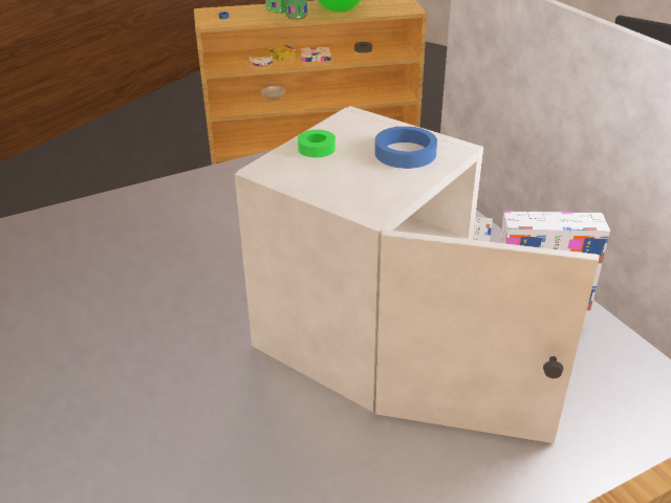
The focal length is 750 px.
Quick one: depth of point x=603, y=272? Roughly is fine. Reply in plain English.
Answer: Point x=603, y=272 sits about 178 centimeters away.
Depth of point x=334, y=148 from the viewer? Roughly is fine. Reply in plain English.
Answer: Around 120 centimeters.
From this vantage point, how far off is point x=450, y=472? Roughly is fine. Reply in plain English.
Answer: Somewhere near 112 centimeters.
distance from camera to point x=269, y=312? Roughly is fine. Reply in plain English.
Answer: Point x=269, y=312 sits about 126 centimeters away.
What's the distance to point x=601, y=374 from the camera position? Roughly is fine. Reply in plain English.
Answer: I'd estimate 128 centimeters.
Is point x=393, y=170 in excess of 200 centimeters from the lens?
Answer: No.
